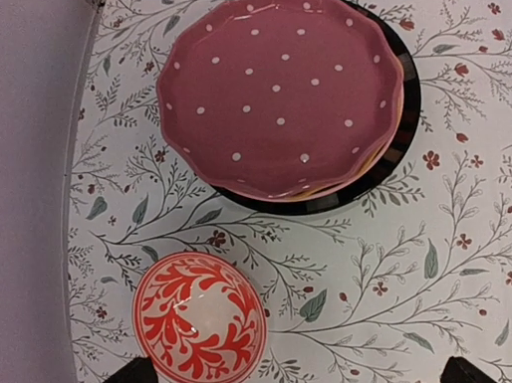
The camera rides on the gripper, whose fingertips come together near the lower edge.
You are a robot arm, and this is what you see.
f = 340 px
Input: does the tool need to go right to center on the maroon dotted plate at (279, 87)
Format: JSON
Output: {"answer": false}
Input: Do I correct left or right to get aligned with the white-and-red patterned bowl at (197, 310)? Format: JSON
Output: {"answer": "left"}
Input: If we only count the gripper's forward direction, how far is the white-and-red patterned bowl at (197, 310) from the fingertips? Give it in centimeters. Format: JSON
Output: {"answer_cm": 15.7}
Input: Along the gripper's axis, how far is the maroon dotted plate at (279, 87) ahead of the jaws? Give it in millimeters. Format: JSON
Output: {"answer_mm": 215}
